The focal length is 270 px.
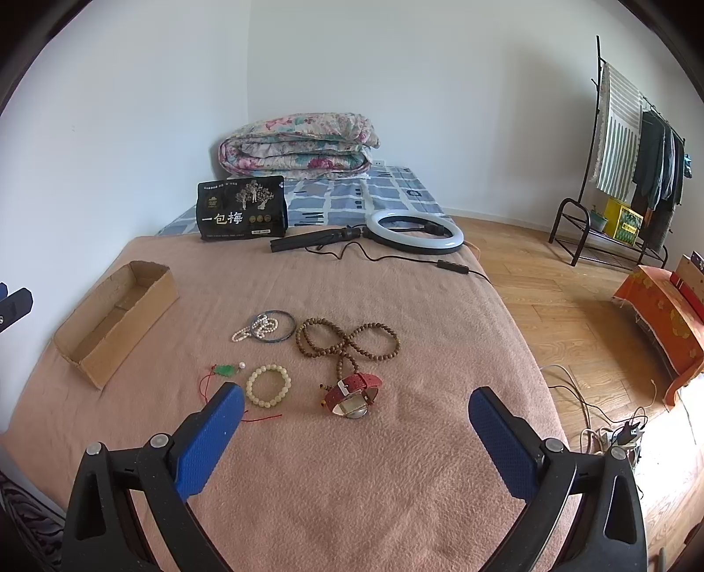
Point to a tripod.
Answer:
(414, 231)

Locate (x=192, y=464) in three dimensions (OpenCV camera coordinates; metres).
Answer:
(-0.050, 0.049, 0.062)

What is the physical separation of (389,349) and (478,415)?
0.901ft

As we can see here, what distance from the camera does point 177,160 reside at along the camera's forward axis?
783 millimetres

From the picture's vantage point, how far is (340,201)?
0.905m

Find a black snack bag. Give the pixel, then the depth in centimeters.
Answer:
(242, 209), 59.6 centimeters

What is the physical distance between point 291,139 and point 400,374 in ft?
3.710

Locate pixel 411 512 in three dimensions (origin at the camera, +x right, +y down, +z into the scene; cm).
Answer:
(5.6, 20.1, 20.3)

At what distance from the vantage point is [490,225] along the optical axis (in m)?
1.648

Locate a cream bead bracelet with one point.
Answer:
(269,385)

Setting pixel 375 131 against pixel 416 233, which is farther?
pixel 375 131

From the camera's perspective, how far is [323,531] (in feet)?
0.616

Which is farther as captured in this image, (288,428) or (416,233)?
(416,233)

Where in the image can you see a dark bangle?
[269, 327]

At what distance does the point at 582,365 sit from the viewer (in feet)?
2.362

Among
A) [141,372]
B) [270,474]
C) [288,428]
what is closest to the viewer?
[270,474]

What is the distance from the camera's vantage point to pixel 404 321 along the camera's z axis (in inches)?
16.30

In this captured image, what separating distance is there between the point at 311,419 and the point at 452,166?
1.749 meters

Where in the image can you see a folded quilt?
(297,148)

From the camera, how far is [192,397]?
289 mm

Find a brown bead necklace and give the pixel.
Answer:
(348, 339)

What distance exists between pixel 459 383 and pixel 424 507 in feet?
0.560

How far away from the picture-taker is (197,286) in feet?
1.552
